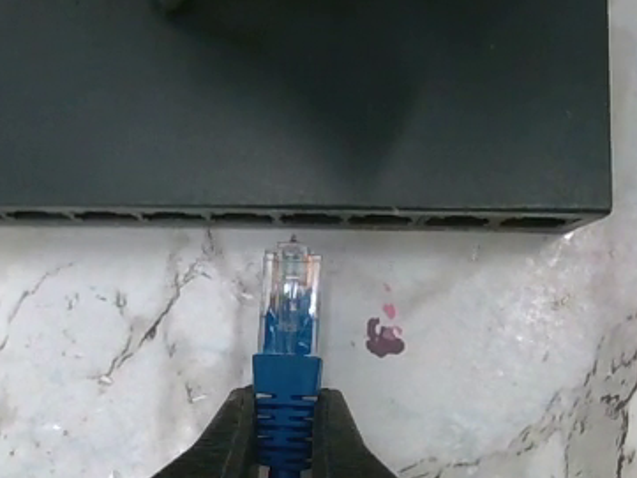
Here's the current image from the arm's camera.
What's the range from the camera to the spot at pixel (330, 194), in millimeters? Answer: I'd estimate 136 millimeters.
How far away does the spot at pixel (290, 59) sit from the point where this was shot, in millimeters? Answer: The spot at pixel (290, 59) sits about 141 millimeters away.
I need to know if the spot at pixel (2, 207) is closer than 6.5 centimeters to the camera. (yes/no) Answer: no
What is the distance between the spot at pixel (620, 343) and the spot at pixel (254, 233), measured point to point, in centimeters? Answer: I'd say 8.7 centimeters.
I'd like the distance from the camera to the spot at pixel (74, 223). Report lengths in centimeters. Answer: About 16.1 centimeters from the camera.
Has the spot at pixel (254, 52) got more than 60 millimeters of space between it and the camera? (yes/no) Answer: yes
